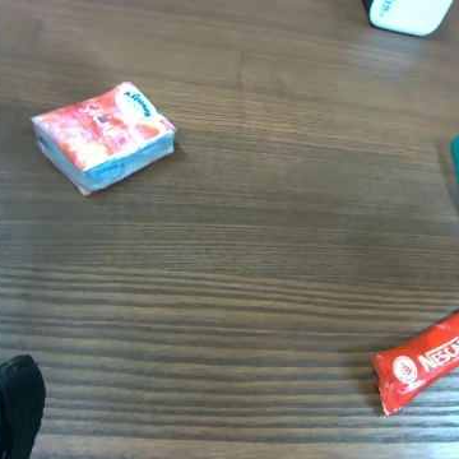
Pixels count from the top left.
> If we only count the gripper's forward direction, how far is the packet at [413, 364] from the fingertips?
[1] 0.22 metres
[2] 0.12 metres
[2]
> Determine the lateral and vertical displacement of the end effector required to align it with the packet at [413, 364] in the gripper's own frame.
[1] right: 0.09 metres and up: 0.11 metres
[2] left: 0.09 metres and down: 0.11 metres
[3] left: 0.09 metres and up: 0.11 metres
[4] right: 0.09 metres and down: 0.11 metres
[4]
